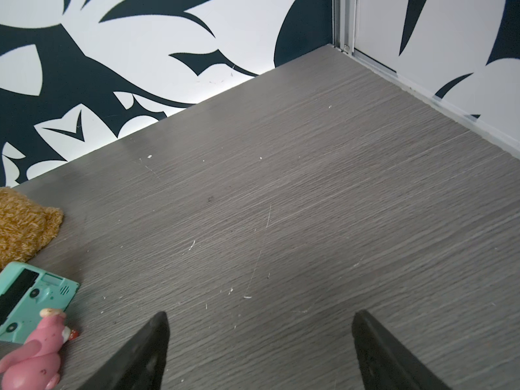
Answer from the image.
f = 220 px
fingertip-to-teal box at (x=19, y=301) lateral offset = 23 cm left.
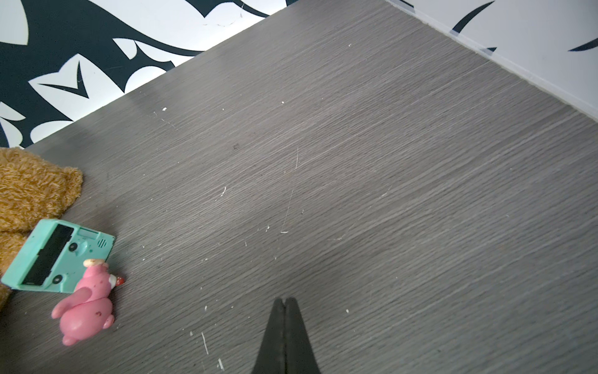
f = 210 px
fingertip-to-teal box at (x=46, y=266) lateral offset = 22 cm left.
